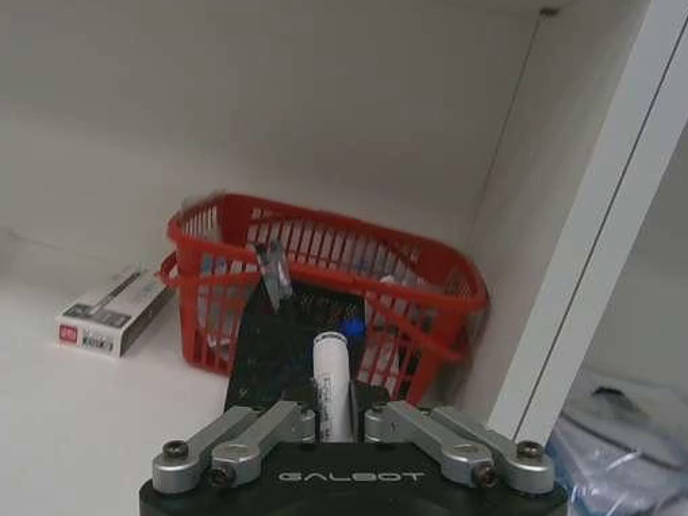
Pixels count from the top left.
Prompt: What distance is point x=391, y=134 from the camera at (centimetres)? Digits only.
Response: 52.4

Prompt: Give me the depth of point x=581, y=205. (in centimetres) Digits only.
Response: 29.3

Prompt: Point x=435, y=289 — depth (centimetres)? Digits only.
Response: 51.7

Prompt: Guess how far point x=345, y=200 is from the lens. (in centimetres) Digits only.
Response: 54.6

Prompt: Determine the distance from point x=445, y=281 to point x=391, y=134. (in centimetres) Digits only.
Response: 15.3

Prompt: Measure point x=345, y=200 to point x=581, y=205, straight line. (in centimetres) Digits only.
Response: 28.4

